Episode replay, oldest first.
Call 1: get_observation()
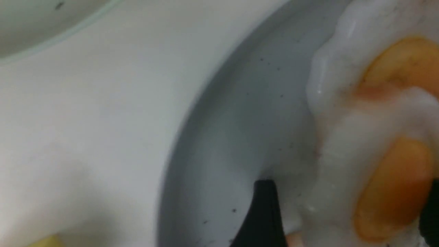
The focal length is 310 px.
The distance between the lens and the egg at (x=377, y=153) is 128 mm.
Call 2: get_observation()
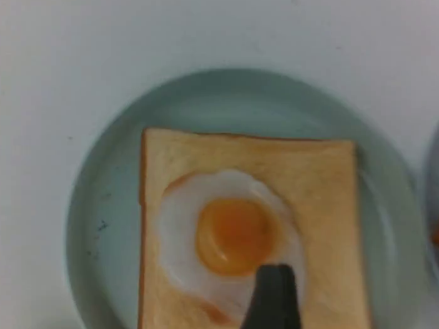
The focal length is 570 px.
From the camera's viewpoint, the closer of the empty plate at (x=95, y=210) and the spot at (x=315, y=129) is the empty plate at (x=95, y=210).
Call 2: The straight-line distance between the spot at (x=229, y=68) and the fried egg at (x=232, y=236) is 90 mm.
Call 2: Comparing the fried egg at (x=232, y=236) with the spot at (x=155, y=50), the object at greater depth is the spot at (x=155, y=50).
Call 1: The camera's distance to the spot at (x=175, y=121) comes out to 122 mm.
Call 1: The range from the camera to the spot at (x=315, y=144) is 131 mm.
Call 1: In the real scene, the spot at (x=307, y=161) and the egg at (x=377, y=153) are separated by 28 mm, point to point.
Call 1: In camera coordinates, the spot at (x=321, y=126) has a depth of 129 mm.
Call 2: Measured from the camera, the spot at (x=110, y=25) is 329 mm away.
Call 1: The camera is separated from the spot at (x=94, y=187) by 121 mm.
